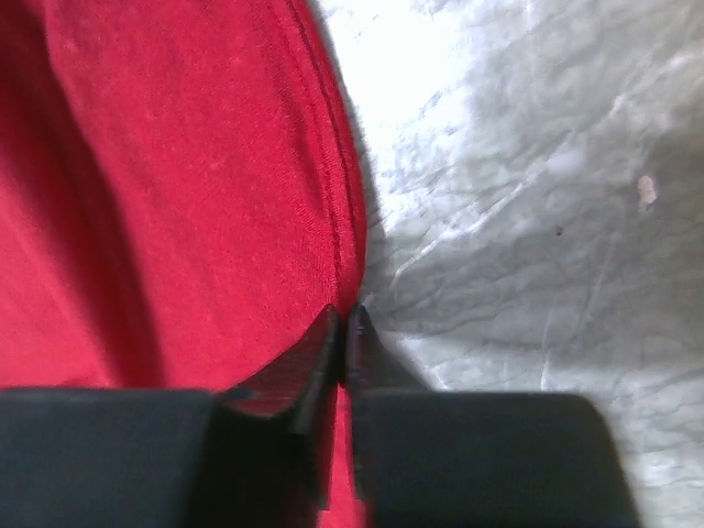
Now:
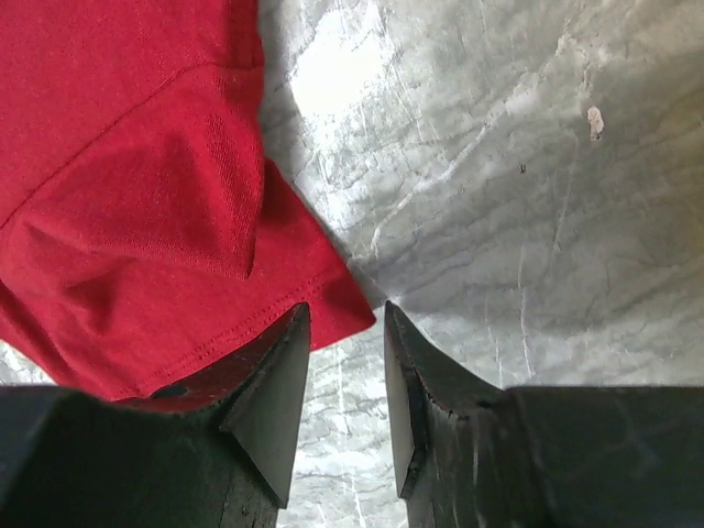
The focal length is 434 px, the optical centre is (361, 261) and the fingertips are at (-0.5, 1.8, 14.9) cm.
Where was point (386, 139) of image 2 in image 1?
[414, 183]
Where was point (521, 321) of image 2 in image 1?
[542, 382]
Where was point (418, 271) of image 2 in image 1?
[437, 318]
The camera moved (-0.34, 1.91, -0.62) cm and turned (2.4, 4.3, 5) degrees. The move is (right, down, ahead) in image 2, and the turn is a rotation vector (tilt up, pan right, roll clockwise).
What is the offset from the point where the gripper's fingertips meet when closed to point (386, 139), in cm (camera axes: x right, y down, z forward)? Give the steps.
Match in image 1: (414, 183)
Lens distortion: small
Corrected for the turn = (414, 183) rotated by (-2.4, -4.3, -5) degrees = (375, 199)
Parallax in y = 199 - 139 = 60 px
Pixels from centre = 199 - 261 = -62 px
Depth = (focal length * move down - pixels from centre * move ahead) / parallax = (434 * 1.91 - (-62) * (-0.62)) / 60 = (828.94 - 38.44) / 60 = 790.5 / 60 = 13.2 cm
Right of the camera = (x - centre x) * depth / focal length = (386 - 361) * 13.2 / 434 = 0.8 cm
Down from the camera = (y - centre y) * depth / focal length = (139 - 261) * 13.2 / 434 = -3.7 cm
Offset = (right, down, depth) - fingertips = (0.8, -3.7, 13.2) - (-0.5, 1.8, 14.9) = (1.3, -5.5, -1.7) cm
Between the fingers? no
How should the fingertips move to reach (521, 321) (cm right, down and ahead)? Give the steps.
Match in image 1: (542, 382)
Lens distortion: small
Corrected for the turn = (542, 382) rotated by (-2.4, -4.3, -5) degrees = (517, 383)
Parallax in y = 383 - 321 = 62 px
Pixels from centre = 383 - 261 = 122 px
Depth = (focal length * move down - pixels from centre * move ahead) / parallax = (434 * 1.91 - 122 * (-0.62)) / 62 = (828.94 - (-75.64)) / 62 = 904.58 / 62 = 14.6 cm
Right of the camera = (x - centre x) * depth / focal length = (521 - 361) * 14.6 / 434 = 5.4 cm
Down from the camera = (y - centre y) * depth / focal length = (321 - 261) * 14.6 / 434 = 2.0 cm
Offset = (right, down, depth) - fingertips = (5.4, 2.0, 14.6) - (-0.5, 1.8, 14.9) = (5.9, 0.2, -0.3) cm
Between the fingers? no
